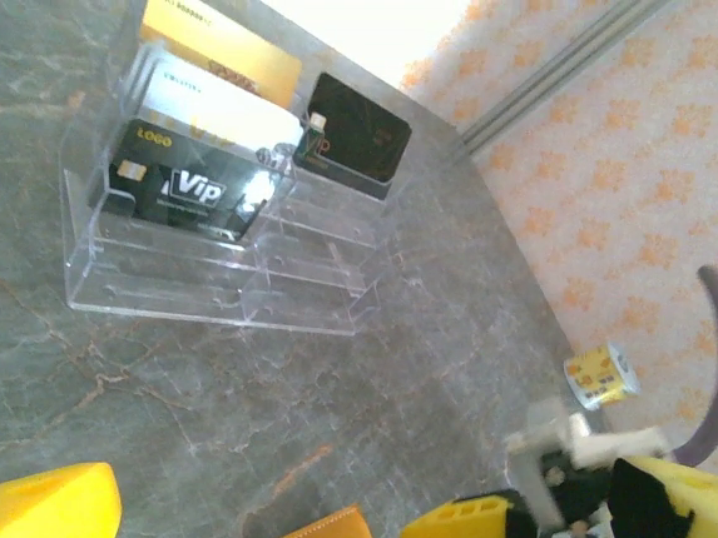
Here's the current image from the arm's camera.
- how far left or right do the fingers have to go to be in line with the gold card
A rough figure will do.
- The TCP must translate sideways to align with the gold card, by 8 cm left.
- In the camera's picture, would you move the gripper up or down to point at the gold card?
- For the jaws to point directly at the gold card, the camera frame direction is up.
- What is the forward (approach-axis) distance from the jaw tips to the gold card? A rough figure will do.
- The fingertips would come level with the gold card after a forward move of 20 cm.
